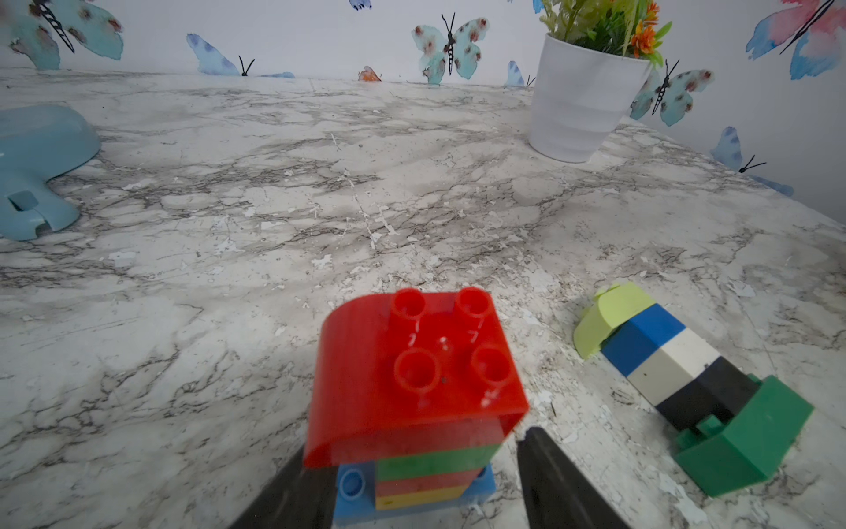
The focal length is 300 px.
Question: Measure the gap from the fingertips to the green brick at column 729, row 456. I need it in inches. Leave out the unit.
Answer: 5.6

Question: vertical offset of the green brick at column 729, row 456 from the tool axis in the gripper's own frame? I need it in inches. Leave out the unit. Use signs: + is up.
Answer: -1.6

